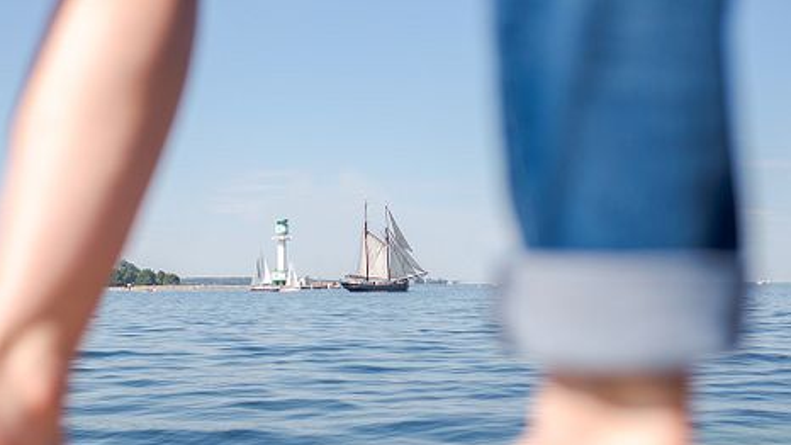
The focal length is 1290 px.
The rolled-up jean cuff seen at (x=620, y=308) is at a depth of 803 mm.
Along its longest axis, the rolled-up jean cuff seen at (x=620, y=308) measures 150 mm.
